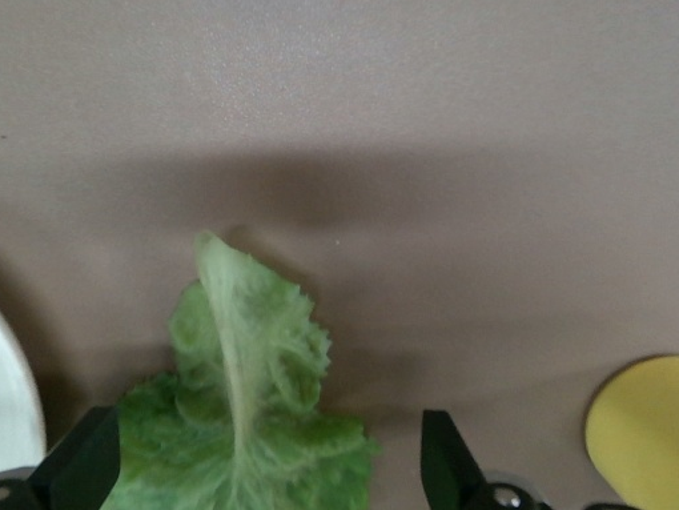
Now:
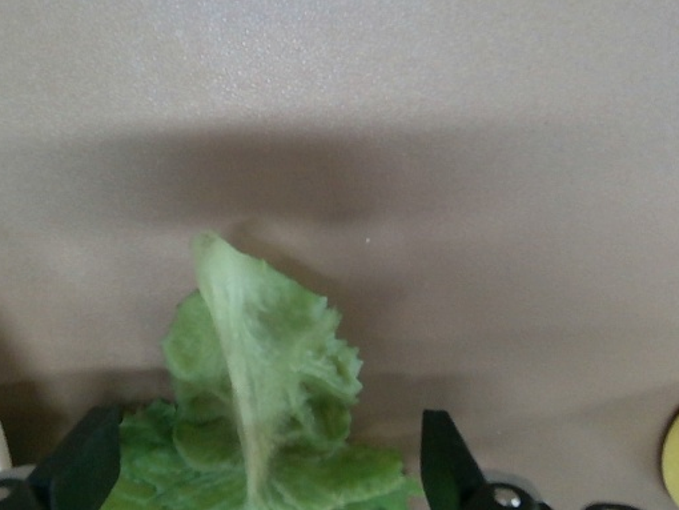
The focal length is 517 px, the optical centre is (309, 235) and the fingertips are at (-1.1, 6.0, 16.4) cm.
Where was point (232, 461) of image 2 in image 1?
[223, 421]
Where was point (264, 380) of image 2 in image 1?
[249, 351]
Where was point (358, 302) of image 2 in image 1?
[330, 292]
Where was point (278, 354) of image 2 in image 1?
[261, 330]
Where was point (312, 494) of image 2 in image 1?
[288, 449]
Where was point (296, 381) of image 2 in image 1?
[275, 354]
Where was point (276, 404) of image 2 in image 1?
[259, 372]
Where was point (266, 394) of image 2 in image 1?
[251, 363]
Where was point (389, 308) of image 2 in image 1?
[356, 297]
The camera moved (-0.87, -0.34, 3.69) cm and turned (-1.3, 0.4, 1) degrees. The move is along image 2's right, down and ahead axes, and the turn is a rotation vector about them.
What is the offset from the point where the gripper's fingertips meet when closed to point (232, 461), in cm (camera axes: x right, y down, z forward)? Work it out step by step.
Same point in image 1: (223, 421)
Lens distortion: small
With the camera's turn undone = (223, 421) rotated by (1.3, -0.4, -1) degrees = (223, 410)
Parallax in y = 410 - 461 = -51 px
Pixels from centre = 410 - 235 = 175 px
Depth = (focal length * move down - pixels from centre * move ahead) / parallax = (517 * (-0.34) - 175 * 3.69) / (-51) = (-175.78 - 645.75) / (-51) = -821.53 / (-51) = 16.1 cm
Right of the camera = (x - centre x) * depth / focal length = (232 - 309) * 16.1 / 517 = -2.4 cm
Down from the camera = (y - centre y) * depth / focal length = (461 - 235) * 16.1 / 517 = 7.0 cm
Offset = (right, down, depth) - fingertips = (-2.4, 7.0, 16.1) - (-1.1, 6.0, 16.4) = (-1.3, 1.0, -0.3) cm
Would the fingertips close on that exact spot? maybe
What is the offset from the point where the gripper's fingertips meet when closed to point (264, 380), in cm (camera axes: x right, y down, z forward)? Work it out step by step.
Same point in image 1: (249, 351)
Lens distortion: small
With the camera's turn undone = (249, 351) rotated by (1.3, -0.4, -1) degrees = (248, 340)
Parallax in y = 340 - 380 = -40 px
Pixels from centre = 340 - 235 = 105 px
Depth = (focal length * move down - pixels from centre * move ahead) / parallax = (517 * (-0.34) - 105 * 3.69) / (-40) = (-175.78 - 387.45) / (-40) = -563.23 / (-40) = 14.1 cm
Right of the camera = (x - centre x) * depth / focal length = (264 - 309) * 14.1 / 517 = -1.2 cm
Down from the camera = (y - centre y) * depth / focal length = (380 - 235) * 14.1 / 517 = 4.0 cm
Offset = (right, down, depth) - fingertips = (-1.2, 4.0, 14.1) - (-1.1, 6.0, 16.4) = (-0.1, -2.0, -2.3) cm
Would the fingertips close on that exact spot? no
